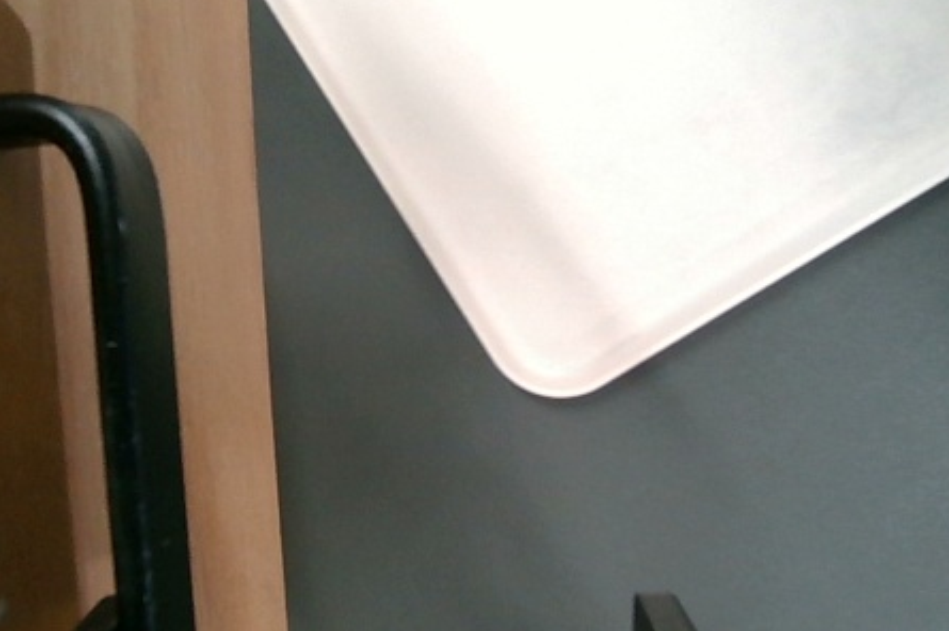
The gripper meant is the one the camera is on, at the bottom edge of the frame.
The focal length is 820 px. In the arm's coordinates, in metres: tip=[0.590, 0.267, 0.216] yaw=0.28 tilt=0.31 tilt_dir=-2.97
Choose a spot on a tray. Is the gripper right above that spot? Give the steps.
Tray: pixel (660, 52)
Going straight down, the gripper lands at: (570, 394)
Error right in the image ~ 0.039 m
Error up in the image ~ 0.149 m
Image right, in the arm's axes = (cos(yaw), sin(yaw)) = (cos(0.28), sin(0.28)) = (0.961, 0.276)
Image up, in the arm's axes = (-sin(yaw), cos(yaw)) = (-0.276, 0.961)
Move = error right * image right + error up * image up = 0.039 * (0.961, 0.276) + 0.149 * (-0.276, 0.961) = (-0.004, 0.154) m
Target = tip + move = (0.590, 0.267) + (-0.004, 0.154) = (0.586, 0.421) m
Distance to move = sqrt((-0.004)**2 + 0.154**2) = 0.154 m
Lined up (within 0.02 m)? 0.154 >= 0.02, so no
